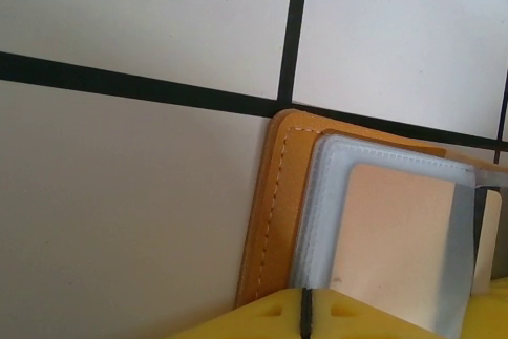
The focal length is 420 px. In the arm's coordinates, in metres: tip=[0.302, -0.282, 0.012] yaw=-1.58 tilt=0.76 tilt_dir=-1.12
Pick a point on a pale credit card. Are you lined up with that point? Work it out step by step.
Pale credit card: pixel (397, 239)
Where the gripper would land, going straight down: (289, 298)
Offset right in the image: about 0.027 m
Offset up in the image: about 0.011 m
Image right, in the arm's axes = (cos(yaw), sin(yaw)) = (cos(-1.58), sin(-1.58)) = (-0.009, -1.000)
Image up, in the arm's axes = (-sin(yaw), cos(yaw)) = (1.000, -0.009)
Move = offset right * image right + offset up * image up = 0.027 * (-0.009, -1.000) + 0.011 * (1.000, -0.009) = (0.011, -0.027) m
New position = tip + move = (0.302, -0.282) + (0.011, -0.027) = (0.313, -0.309) m
Length of the move = sqrt(0.011^2 + (-0.027)^2) = 0.029 m
Lined up (within 0.02 m)? 0.029 >= 0.02, so no
